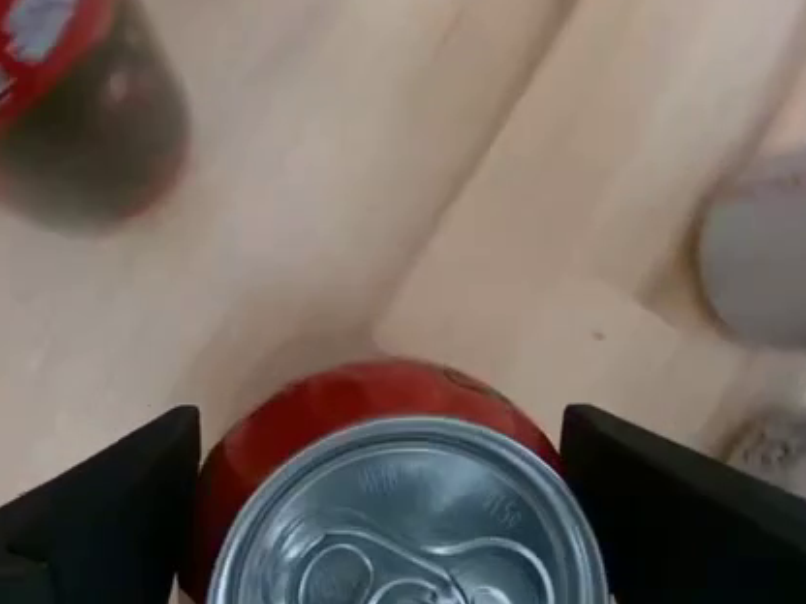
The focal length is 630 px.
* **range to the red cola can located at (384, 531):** 8.3 cm.
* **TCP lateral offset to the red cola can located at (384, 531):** Left 0.3 cm.
